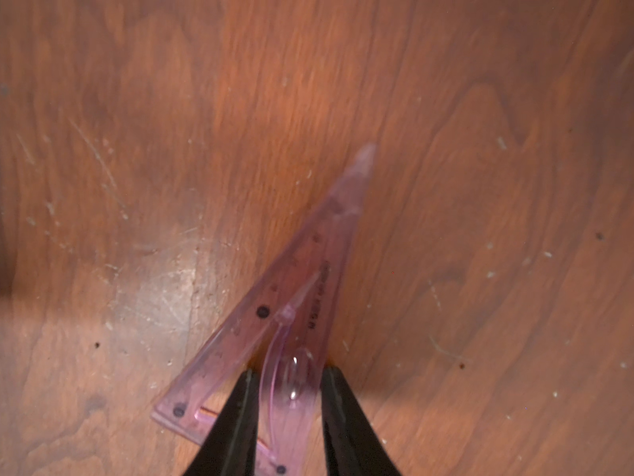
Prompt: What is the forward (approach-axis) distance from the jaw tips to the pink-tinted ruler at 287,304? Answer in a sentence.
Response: In the pointing direction, the distance still to close between the jaws and the pink-tinted ruler at 287,304 is 0.7 cm.

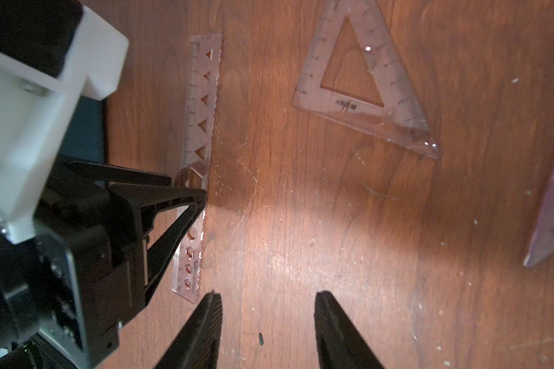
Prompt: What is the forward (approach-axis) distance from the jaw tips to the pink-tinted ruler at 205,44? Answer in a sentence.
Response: In the pointing direction, the distance still to close between the jaws and the pink-tinted ruler at 205,44 is 13.5 cm.

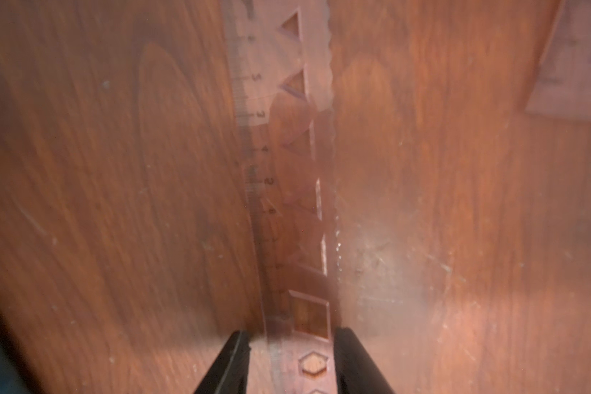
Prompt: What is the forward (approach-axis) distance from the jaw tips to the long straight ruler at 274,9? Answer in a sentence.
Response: In the pointing direction, the distance still to close between the jaws and the long straight ruler at 274,9 is 2.8 cm.

